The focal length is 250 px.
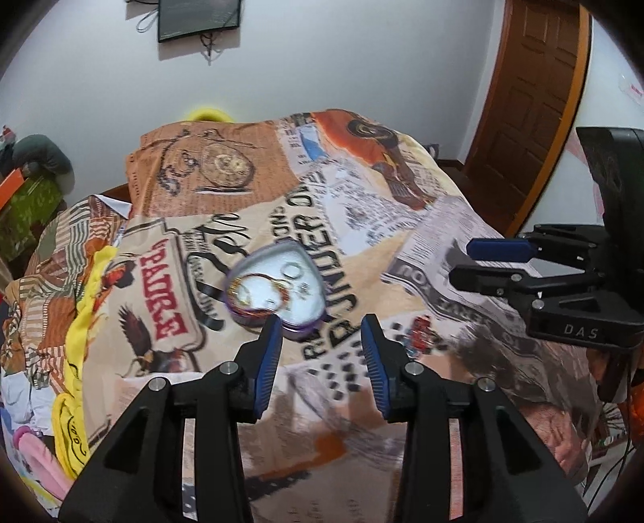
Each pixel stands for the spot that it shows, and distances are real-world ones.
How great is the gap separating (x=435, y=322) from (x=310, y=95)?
1.389m

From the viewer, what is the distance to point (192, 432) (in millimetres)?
144

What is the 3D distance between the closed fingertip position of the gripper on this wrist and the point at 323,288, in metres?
0.106

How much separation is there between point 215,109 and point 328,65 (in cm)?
65.8

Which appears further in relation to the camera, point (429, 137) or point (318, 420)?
point (429, 137)

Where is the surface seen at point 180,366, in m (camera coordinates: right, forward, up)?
(-0.129, 0.183, -0.098)

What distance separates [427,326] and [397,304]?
0.119ft

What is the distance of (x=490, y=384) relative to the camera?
0.205ft

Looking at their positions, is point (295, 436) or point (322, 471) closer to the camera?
point (322, 471)

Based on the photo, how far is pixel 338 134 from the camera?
2.121ft

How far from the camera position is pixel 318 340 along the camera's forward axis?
0.757ft

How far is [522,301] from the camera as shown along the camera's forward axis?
9.8 cm

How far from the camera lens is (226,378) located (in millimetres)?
71

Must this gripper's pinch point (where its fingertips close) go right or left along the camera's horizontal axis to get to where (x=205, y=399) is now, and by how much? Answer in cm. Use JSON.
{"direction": "left", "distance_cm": 3.5}

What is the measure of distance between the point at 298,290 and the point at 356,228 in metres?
0.132

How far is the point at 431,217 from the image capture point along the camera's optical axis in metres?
0.362

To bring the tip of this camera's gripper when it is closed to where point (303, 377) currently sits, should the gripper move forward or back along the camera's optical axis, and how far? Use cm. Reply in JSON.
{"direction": "forward", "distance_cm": 7.2}

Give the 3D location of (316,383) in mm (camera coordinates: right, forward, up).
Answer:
(-5, 198, -109)

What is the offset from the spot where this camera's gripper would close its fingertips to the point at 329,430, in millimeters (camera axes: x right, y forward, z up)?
(5, 27, -98)

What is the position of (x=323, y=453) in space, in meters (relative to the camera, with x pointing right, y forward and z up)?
(0.000, 0.143, -0.145)

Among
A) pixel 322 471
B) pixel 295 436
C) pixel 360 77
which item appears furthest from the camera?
pixel 360 77

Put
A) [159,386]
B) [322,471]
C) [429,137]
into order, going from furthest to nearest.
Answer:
[429,137] → [322,471] → [159,386]

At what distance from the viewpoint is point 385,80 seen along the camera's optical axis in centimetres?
122.4

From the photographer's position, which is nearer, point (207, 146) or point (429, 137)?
point (207, 146)

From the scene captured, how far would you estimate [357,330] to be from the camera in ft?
0.698

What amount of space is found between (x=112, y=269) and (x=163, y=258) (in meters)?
0.080

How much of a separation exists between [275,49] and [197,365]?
1373 mm
